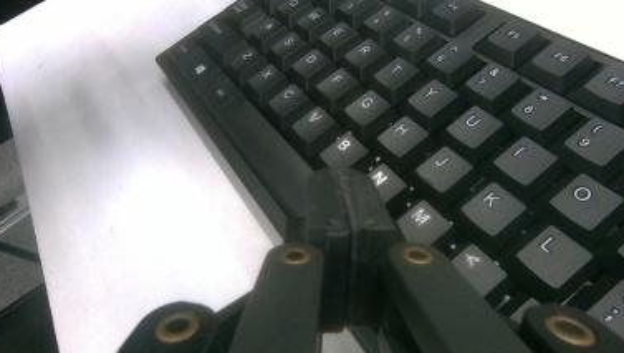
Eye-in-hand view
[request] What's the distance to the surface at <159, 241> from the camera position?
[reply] That's 15.3 cm.
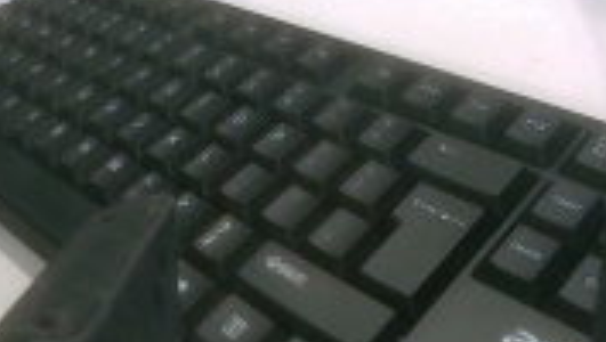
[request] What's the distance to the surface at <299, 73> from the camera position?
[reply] That's 26.6 cm.
